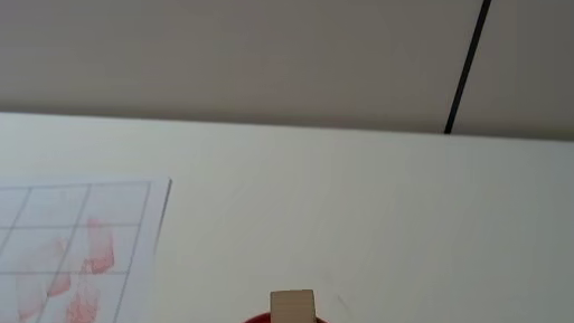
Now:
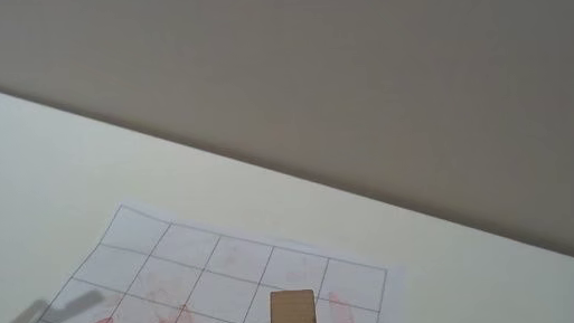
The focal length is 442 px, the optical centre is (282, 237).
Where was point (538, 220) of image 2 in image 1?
[296, 98]
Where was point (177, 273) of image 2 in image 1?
out of view
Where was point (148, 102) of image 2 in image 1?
out of view
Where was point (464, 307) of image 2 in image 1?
[229, 199]
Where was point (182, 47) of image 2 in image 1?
out of view
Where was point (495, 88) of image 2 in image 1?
out of view
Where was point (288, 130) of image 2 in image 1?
[24, 62]
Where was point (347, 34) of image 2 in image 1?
out of view
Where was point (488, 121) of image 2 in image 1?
out of view
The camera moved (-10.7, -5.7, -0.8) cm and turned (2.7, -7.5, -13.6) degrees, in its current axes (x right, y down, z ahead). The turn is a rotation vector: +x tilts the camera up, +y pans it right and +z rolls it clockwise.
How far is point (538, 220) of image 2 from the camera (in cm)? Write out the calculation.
Match in image 1: (296, 98)
Lens distortion: small
Without the rotation = (296, 98) rotated by (-2.7, 7.5, 13.6) degrees = (384, 132)
Parallax in x = 384 − 538 = -154 px
Pixels from centre = 384 − 282 = 102 px
Depth = (focal length × move right − pixels from centre × move ahead) ÷ parallax = (442 × (-10.7) − 102 × (-0.8)) ÷ (-154) = (-4729.4 − (-81.6)) ÷ (-154) = -4647.8 ÷ (-154) = 30.2 cm
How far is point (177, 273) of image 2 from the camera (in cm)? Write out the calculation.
Match in image 1: out of view, so can't triangulate
Estimated depth ≈ 29.2 cm
